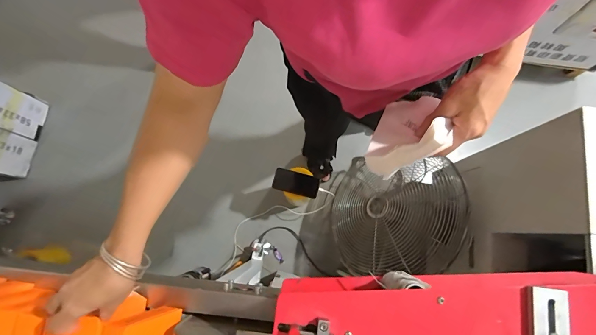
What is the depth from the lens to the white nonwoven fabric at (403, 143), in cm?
40.6
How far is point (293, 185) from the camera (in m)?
1.05
